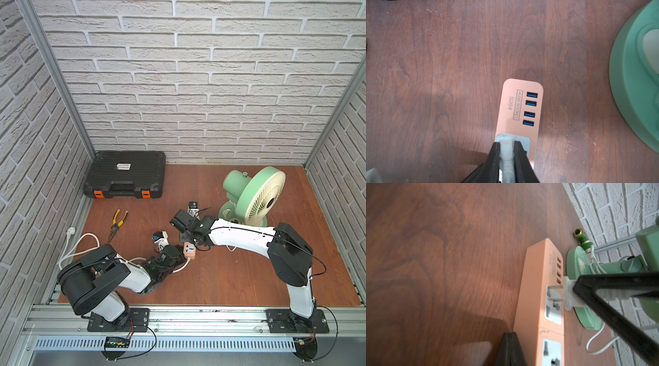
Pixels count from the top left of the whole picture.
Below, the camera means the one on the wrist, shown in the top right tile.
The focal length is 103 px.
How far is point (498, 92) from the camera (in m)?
0.163
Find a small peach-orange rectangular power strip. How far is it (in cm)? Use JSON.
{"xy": [513, 110], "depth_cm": 15.7}
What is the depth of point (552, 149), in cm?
14.5
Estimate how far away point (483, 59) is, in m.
0.173
